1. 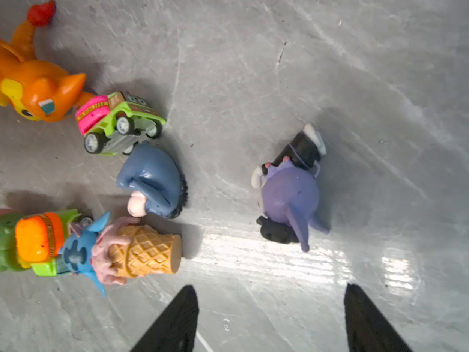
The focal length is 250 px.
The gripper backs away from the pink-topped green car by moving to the right.
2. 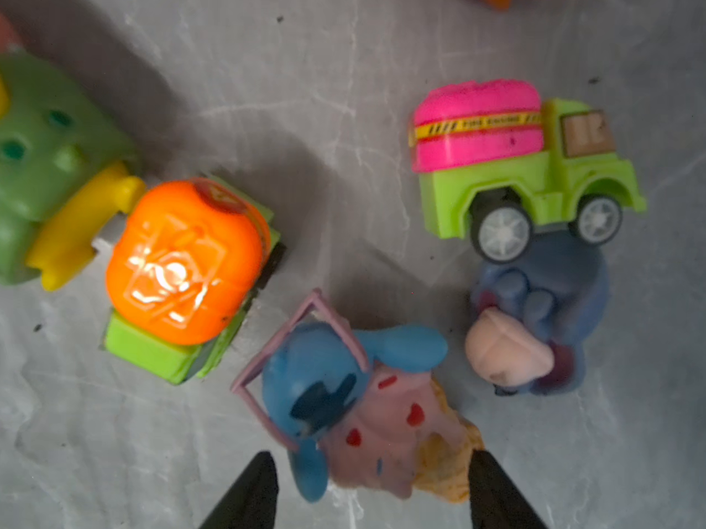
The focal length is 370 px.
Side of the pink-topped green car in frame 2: right.
